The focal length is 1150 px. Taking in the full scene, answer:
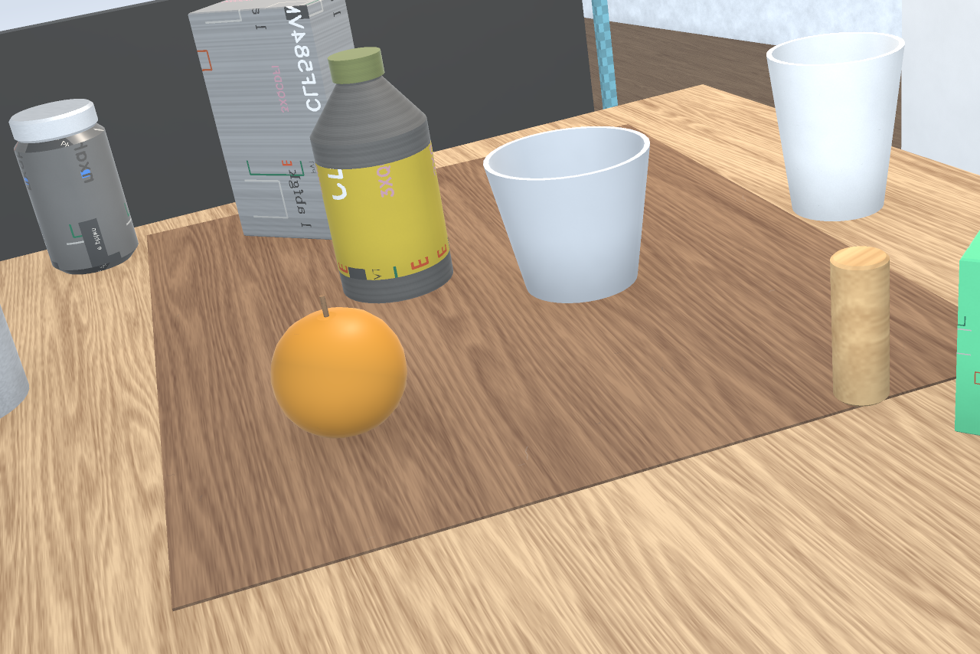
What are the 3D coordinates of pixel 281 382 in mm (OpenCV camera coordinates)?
(-93, 25, 513)

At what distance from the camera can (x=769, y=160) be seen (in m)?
0.805

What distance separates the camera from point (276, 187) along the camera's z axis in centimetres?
78.6

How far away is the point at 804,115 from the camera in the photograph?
0.662 meters

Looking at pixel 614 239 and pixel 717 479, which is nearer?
pixel 717 479

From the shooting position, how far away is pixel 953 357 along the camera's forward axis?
20.54 inches

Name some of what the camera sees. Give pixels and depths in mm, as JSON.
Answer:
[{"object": "jar", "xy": [73, 186], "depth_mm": 769}]

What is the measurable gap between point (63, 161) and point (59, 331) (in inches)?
4.89

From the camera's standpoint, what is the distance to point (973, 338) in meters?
0.446

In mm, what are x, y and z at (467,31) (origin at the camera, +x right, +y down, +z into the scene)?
(-23, -306, 1193)

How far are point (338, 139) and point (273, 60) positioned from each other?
0.135 meters

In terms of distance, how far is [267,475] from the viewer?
51.6 centimetres

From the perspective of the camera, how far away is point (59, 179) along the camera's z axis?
76.5cm

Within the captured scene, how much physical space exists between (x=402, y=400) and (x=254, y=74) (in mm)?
297

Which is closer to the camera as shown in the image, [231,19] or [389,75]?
[231,19]

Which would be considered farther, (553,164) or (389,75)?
(389,75)

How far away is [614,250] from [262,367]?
0.199 meters

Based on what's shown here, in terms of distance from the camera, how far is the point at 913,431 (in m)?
0.475
